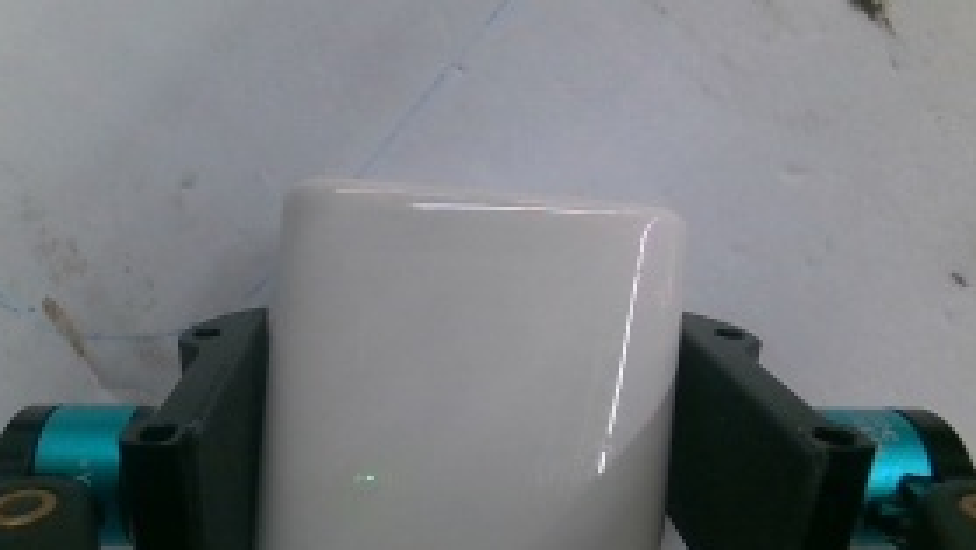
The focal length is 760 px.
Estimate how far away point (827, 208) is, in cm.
10.9
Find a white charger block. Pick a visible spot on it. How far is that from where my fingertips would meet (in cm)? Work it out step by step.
Where the fingertips would meet: pixel (456, 411), depth ≈ 11.4 cm
White charger block: pixel (477, 310), depth ≈ 7.9 cm
Forward = object depth - fingertip depth = 7.9 - 11.4 = -3.5 cm
Right of the fingertips ≈ -0.1 cm
Down from the fingertips ≈ -1.3 cm
Total distance = √(forward² + right² + down²) = √((-3.5)² + (-0.1)² + (-1.3)²) = 3.7 cm
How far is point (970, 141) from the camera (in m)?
0.11
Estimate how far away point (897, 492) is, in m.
0.08
